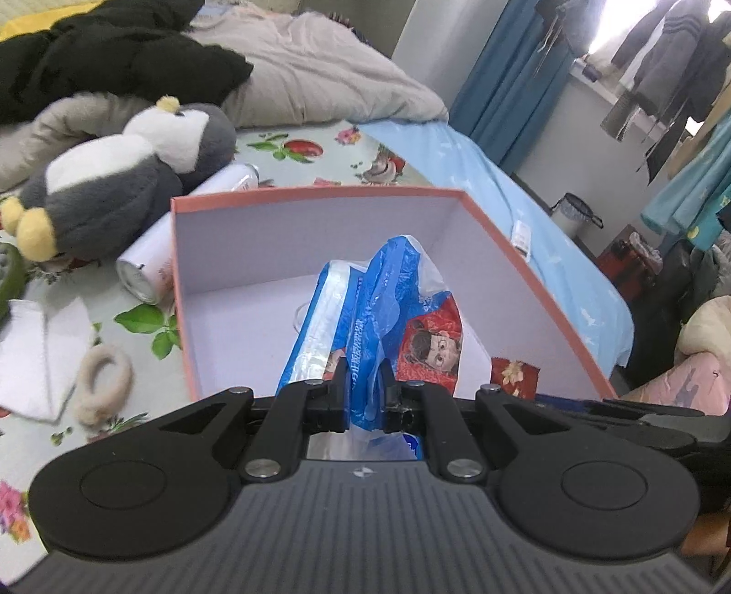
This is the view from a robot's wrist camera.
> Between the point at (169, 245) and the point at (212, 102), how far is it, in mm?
287
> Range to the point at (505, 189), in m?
0.724
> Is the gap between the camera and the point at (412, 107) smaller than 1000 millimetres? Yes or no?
yes
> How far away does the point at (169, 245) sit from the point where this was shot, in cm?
28.2
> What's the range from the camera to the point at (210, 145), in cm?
35.3
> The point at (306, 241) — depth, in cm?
33.1
